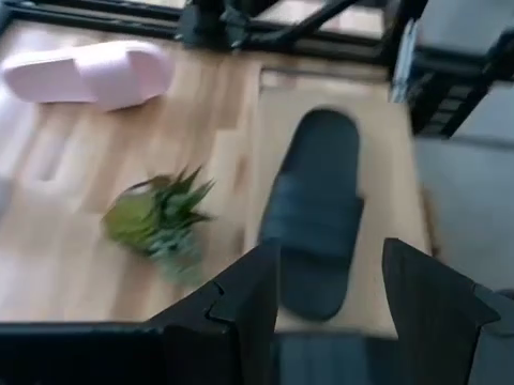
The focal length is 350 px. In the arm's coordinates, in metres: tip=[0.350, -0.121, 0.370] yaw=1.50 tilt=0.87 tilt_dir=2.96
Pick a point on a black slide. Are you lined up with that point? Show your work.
Black slide: at (315, 214)
Where the gripper would land if lowered straight down: (290, 338)
Gap right in the picture ≈ 0.021 m
Gap up in the picture ≈ 0.111 m
Picture right, in the arm's axes = (cos(yaw), sin(yaw)) = (cos(1.50), sin(1.50)) = (0.071, 0.997)
Picture up, in the arm's axes = (-sin(yaw), cos(yaw)) = (-0.997, 0.071)
Move = gap right · picture right + gap up · picture up = 0.021 · (0.071, 0.997) + 0.111 · (-0.997, 0.071) = (-0.109, 0.029) m
Goal = tip + move = (0.350, -0.121) + (-0.109, 0.029) = (0.241, -0.092) m
Distance to move = √((-0.109)² + 0.029²) = 0.113 m
Lined up (within 0.02 m)? 0.113 ≥ 0.02, so no
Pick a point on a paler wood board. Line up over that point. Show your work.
Paler wood board: at (390, 214)
Where the gripper would land if lowered straight down: (290, 338)
Gap right in the picture ≈ 0.117 m
Gap up in the picture ≈ 0.143 m
Picture right, in the arm's axes = (cos(yaw), sin(yaw)) = (cos(1.50), sin(1.50)) = (0.071, 0.997)
Picture up, in the arm's axes = (-sin(yaw), cos(yaw)) = (-0.997, 0.071)
Move = gap right · picture right + gap up · picture up = 0.117 · (0.071, 0.997) + 0.143 · (-0.997, 0.071) = (-0.134, 0.127) m
Goal = tip + move = (0.350, -0.121) + (-0.134, 0.127) = (0.216, 0.006) m
Distance to move = √((-0.134)² + 0.127²) = 0.185 m
Lined up to begin with (within 0.02 m)? 0.185 ≥ 0.02, so no
